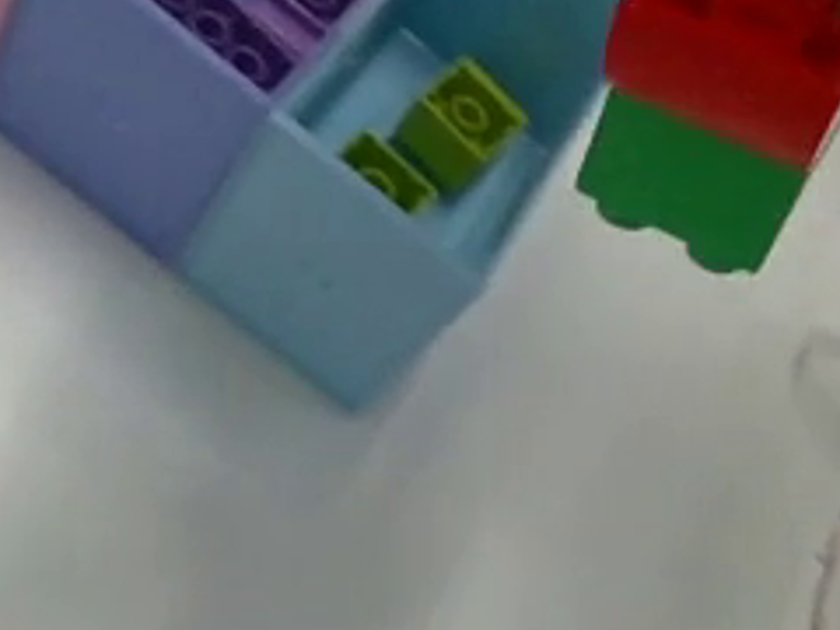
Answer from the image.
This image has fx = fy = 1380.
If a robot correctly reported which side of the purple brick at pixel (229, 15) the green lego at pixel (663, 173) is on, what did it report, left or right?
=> right
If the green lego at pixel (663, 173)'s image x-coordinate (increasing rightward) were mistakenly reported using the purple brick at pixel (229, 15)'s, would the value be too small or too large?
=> too small
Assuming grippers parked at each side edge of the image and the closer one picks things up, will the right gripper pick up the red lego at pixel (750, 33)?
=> yes
